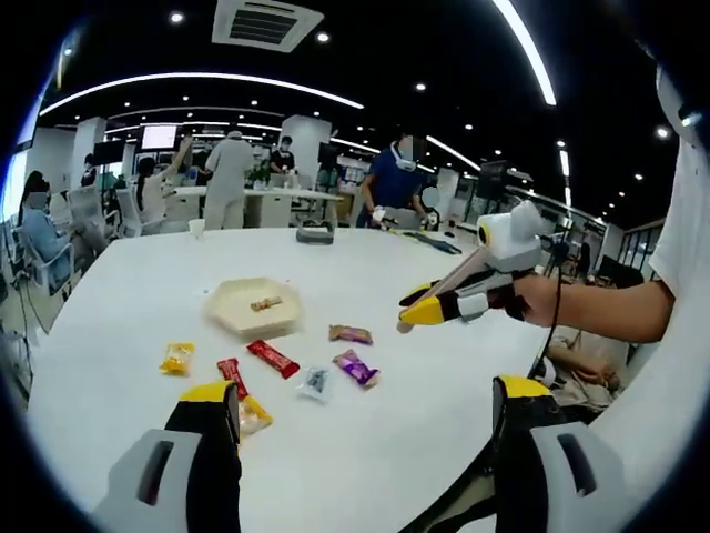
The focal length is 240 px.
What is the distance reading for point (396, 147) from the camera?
1.479m

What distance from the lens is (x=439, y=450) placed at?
0.804 ft

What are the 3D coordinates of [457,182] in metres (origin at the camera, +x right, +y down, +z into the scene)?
(2.433, -2.280, 5.279)

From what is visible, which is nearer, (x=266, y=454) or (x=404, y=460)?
(x=266, y=454)

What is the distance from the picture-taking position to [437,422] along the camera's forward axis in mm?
294

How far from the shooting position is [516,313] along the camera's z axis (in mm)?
263

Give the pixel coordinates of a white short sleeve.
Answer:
(680,189)

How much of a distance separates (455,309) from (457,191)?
5.936 metres

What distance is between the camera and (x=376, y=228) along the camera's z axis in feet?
5.236

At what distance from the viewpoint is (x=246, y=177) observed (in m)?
2.753

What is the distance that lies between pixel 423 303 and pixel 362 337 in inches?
9.14

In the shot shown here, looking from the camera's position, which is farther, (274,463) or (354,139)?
(354,139)

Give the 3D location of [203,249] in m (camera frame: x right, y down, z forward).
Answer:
(-0.579, -0.087, 0.721)

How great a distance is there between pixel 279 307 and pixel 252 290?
0.095m

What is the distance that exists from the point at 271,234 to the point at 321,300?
0.590 m

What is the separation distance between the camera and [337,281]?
0.697 meters

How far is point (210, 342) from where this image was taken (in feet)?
1.148

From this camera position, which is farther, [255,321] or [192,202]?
[192,202]
